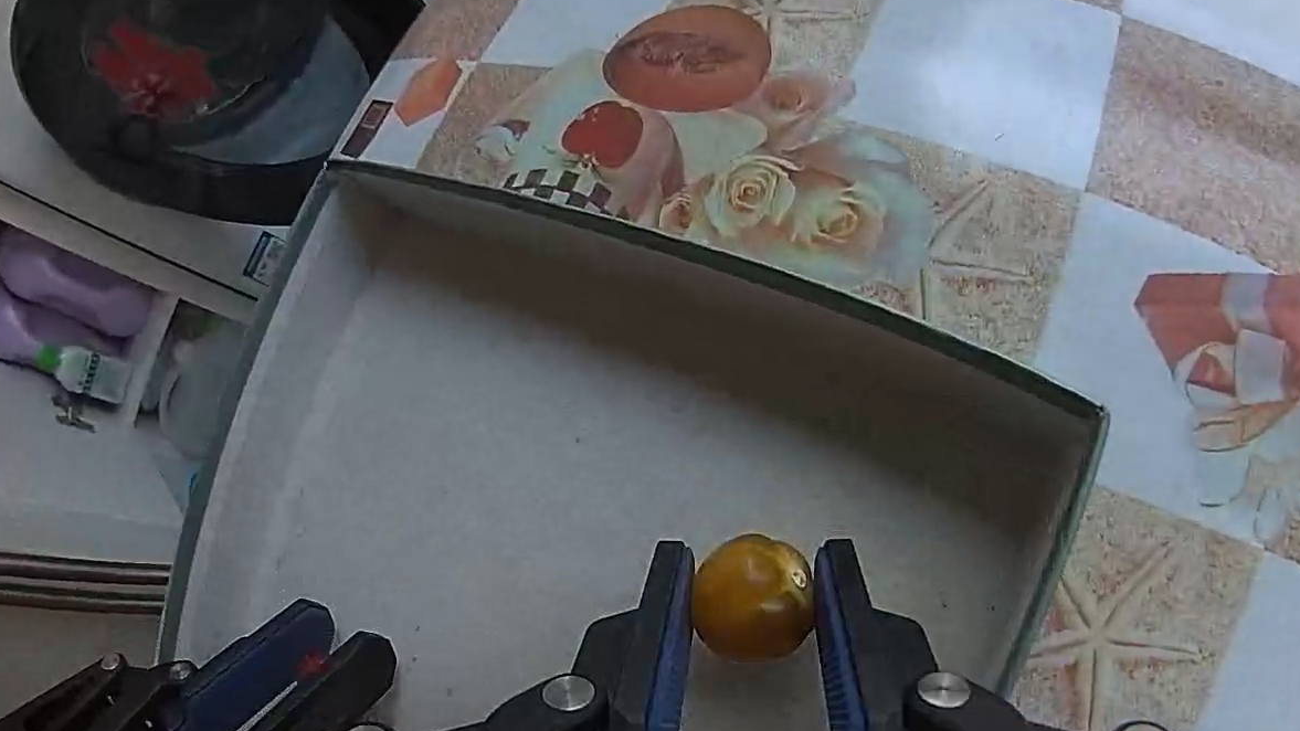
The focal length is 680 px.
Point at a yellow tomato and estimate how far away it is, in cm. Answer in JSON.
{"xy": [753, 597], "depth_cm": 10.7}
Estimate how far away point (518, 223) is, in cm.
15.3
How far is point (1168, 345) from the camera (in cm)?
12.9
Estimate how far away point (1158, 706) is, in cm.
11.3
